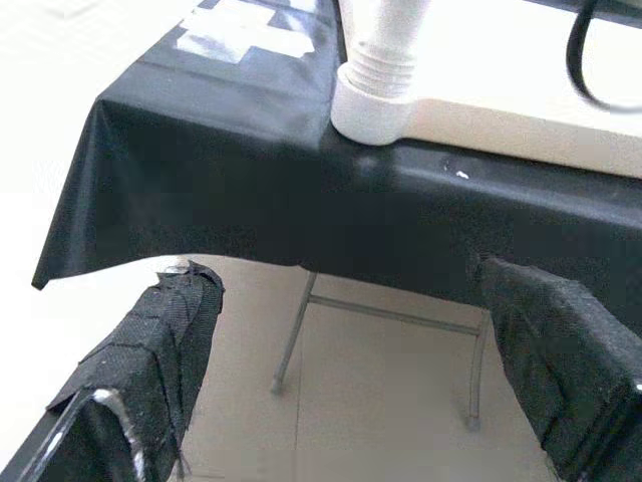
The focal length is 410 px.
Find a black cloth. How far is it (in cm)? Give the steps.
Position in the image: (208, 156)
Edge pixels: (81, 137), (602, 173)
Size in the image = √((602 − 81)² + (173 − 137)²) = 522 px
Real size ≈ 36.3 cm
Distance from the camera = focal length × real size ÷ size in the image = 410 × 36.3 ÷ 522 = 28.5 cm
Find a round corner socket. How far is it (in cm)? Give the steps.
Position in the image: (368, 119)
Edge pixels: (335, 94), (404, 130)
Size in the image = √((404 − 335)² + (130 − 94)²) = 78 px
Real size ≈ 5.1 cm
Distance from the camera = focal length × real size ÷ size in the image = 410 × 5.1 ÷ 78 = 26.8 cm
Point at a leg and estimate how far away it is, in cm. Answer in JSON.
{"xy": [277, 382], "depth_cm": 82.7}
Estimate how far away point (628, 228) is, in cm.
26.7
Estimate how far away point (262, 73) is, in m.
0.313
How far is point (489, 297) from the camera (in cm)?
10.0
